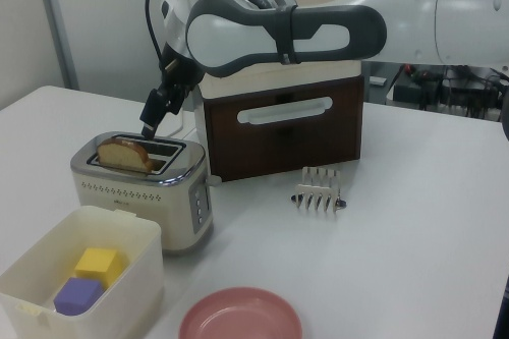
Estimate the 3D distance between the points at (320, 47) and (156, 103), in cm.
32.3
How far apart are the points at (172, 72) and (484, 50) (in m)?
0.46
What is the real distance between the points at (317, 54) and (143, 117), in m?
0.35
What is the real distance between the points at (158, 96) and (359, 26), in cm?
36.4
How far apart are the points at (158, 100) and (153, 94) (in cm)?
1.2
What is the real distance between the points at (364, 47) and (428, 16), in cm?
7.2
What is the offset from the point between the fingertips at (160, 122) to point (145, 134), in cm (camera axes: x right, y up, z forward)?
-2.0, -2.3, -4.7
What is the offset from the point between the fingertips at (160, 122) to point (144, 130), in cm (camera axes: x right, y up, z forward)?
-2.1, -1.7, -5.1
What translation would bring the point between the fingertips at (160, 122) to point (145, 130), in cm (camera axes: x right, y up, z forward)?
-2.0, -1.7, -5.2
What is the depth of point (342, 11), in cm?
68.3
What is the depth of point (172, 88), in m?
0.96
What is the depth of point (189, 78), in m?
0.95
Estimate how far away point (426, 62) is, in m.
0.71
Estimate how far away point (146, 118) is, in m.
0.97
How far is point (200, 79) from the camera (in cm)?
96.8
